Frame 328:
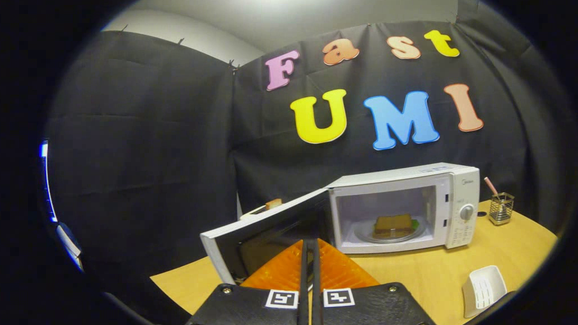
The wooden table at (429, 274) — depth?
9.4 inches
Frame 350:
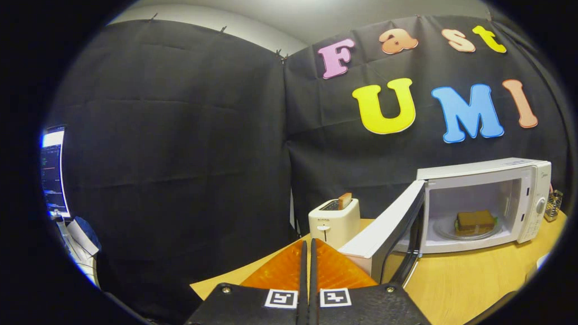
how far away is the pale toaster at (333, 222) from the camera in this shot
19.6 inches
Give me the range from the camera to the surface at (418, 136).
26.5 inches
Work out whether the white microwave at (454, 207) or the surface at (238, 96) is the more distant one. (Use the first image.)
the surface at (238, 96)
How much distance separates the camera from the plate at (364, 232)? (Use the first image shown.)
20.2 inches
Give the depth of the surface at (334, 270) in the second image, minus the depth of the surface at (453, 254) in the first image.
-6.6 inches
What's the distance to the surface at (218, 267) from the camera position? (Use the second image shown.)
27.6 inches
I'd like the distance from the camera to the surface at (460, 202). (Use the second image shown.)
15.3 inches
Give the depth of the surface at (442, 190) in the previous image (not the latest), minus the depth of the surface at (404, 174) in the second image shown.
-15.7 inches
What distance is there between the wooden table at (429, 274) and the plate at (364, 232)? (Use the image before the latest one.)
11.2 inches
